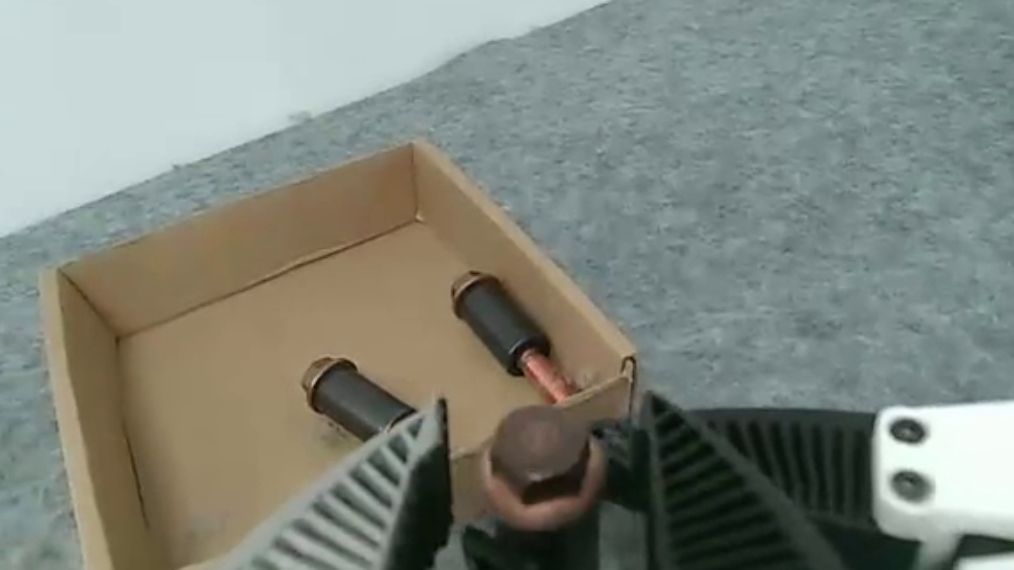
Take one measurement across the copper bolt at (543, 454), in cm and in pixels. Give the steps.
Actual span ≈ 1.8 cm
Edge pixels: (543, 407), (543, 529)
Span in the image = 529 - 407 = 122 px
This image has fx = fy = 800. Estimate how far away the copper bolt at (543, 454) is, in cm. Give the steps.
Distance = focal length × actual span / span in the image = 800 × 1.8 / 122 = 11.8 cm
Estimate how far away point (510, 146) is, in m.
0.40
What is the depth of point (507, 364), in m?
0.27
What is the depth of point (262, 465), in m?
0.26
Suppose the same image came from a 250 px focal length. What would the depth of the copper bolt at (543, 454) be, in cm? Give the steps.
Distance = focal length × actual span / span in the image = 250 × 1.8 / 122 = 3.7 cm
